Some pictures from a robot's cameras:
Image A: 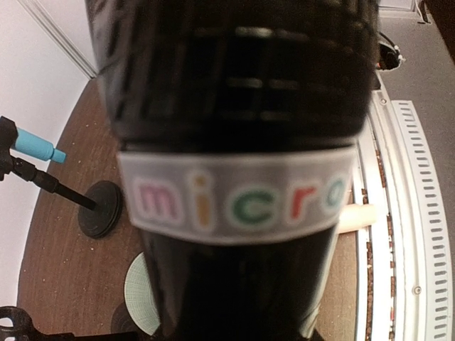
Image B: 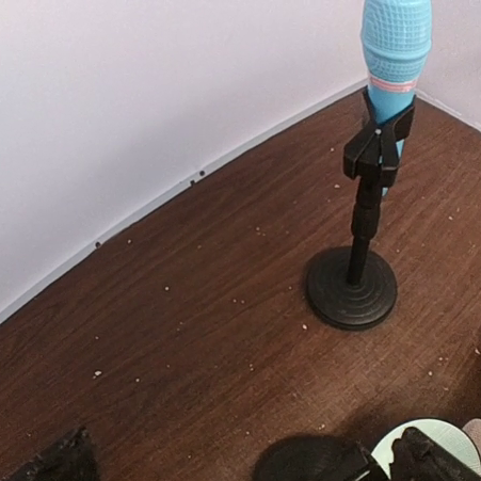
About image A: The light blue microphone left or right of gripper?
left
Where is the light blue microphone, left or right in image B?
right
